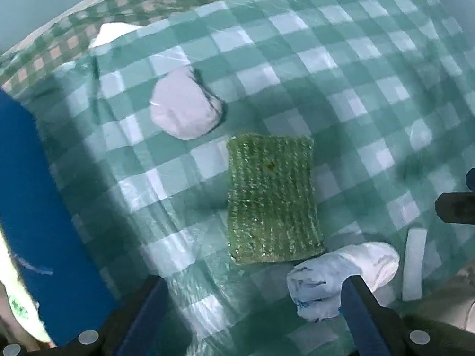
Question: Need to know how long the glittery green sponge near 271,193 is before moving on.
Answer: 0.107 m

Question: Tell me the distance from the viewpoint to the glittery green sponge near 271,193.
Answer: 0.239 m

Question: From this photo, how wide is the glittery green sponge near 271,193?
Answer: 0.072 m

